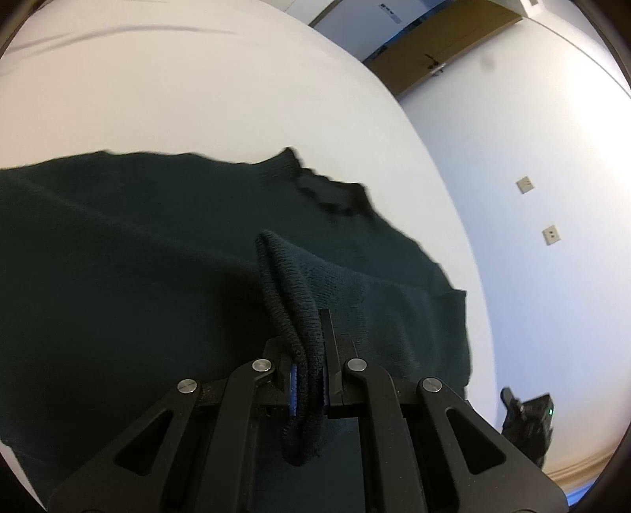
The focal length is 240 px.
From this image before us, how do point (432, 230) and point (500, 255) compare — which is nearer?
point (432, 230)

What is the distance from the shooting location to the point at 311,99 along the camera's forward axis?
14.69 inches

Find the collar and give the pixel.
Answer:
(327,193)

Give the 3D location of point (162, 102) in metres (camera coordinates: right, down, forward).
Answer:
(-0.148, -0.155, 0.174)

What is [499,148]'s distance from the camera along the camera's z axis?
124.8 cm

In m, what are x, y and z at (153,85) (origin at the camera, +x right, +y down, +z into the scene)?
(-0.170, -0.187, 0.172)

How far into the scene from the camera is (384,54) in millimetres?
2188

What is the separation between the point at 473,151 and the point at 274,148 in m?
1.891

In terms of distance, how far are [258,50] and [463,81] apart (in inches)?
90.69

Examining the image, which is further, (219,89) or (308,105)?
(308,105)

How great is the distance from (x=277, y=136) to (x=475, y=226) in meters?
1.604

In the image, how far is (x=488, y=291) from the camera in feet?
3.976

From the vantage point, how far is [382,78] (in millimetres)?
2192

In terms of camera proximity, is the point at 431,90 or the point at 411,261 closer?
the point at 411,261

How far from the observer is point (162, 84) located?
0.181m

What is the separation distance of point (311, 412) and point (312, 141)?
30.7 cm

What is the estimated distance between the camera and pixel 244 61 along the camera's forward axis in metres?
0.298

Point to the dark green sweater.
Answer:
(138, 257)

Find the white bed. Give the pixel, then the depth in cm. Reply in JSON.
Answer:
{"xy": [197, 87], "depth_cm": 21.2}

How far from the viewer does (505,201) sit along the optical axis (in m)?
1.197
